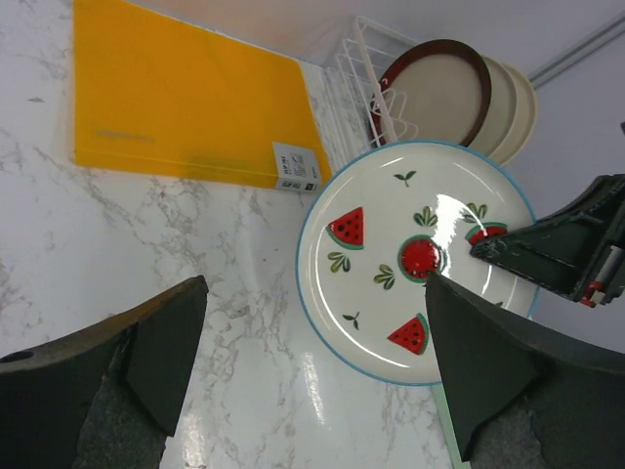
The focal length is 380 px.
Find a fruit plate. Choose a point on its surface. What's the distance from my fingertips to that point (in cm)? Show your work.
Where the fingertips would meet: pixel (313, 283), depth ≈ 14.9 cm
Fruit plate: pixel (402, 214), depth ≈ 32.5 cm
Ahead = object depth - fingertip depth = 32.5 - 14.9 = 17.6 cm
Right of the fingertips ≈ 7.4 cm
Down from the fingertips ≈ -3.7 cm
Total distance = √(ahead² + right² + down²) = √(17.6² + 7.4² + (-3.7)²) = 19.4 cm
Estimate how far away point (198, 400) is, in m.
0.362
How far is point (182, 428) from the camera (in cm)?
34.6
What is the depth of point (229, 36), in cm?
55.8
